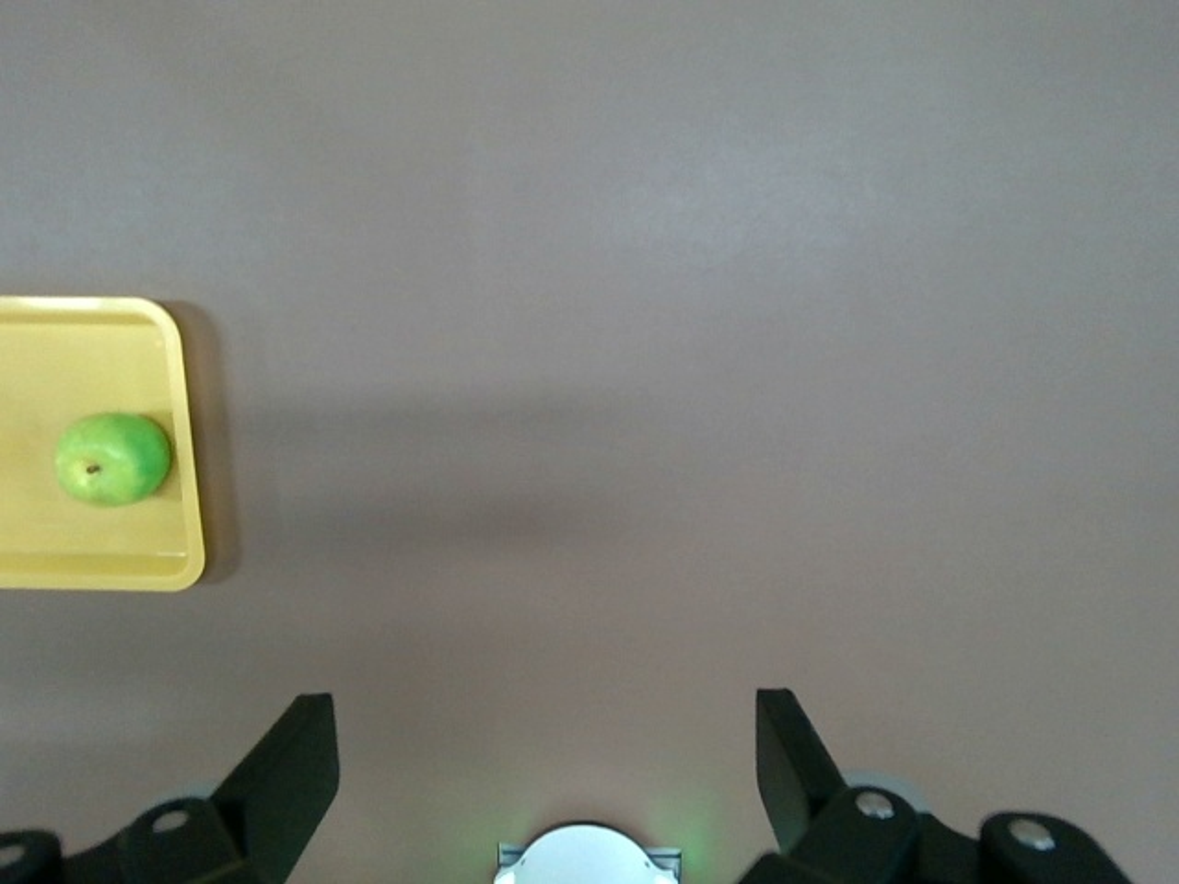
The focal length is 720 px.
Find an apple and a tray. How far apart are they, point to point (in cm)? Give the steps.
Apple: pixel (111, 459), depth ~ 58.2 cm
Tray: pixel (172, 555), depth ~ 66.7 cm
Offset across the image ~ 9.2 cm
Depth offset = 66.7 - 58.2 = 8.5 cm
Distance = sqrt(offset across the image**2 + depth offset**2) = sqrt(9.2**2 + 8.5**2) = 12.5 cm
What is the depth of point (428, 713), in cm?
69.9
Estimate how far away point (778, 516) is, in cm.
63.7
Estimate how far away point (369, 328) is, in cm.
61.8
